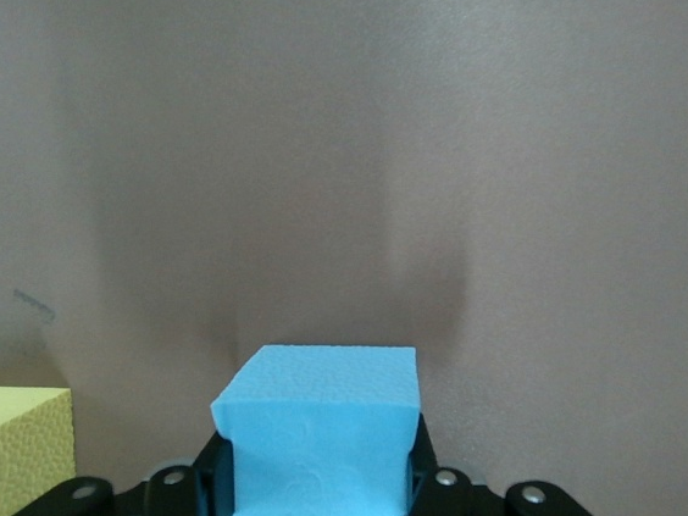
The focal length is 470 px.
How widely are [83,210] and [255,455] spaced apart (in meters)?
0.125

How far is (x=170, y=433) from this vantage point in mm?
195

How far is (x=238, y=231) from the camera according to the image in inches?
7.41

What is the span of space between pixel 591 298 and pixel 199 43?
0.180m

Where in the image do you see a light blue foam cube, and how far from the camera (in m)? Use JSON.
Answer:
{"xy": [317, 447], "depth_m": 0.129}

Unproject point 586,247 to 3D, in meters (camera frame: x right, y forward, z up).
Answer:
(0.093, 0.178, 0.004)

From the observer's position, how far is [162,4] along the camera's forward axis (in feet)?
0.609

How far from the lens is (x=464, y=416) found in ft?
0.608

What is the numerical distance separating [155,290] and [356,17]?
132mm

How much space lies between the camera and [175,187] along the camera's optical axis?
0.189 m

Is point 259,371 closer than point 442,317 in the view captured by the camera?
Yes

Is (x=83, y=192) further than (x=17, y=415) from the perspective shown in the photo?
Yes

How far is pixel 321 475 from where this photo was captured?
13.0 cm

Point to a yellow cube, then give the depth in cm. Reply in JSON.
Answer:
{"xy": [7, 454], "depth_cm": 16.5}

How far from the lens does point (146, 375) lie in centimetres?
19.5

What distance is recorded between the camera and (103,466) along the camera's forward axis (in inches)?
7.82

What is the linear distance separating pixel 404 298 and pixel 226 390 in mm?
79

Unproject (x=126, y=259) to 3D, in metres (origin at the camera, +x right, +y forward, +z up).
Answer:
(-0.088, 0.192, -0.001)
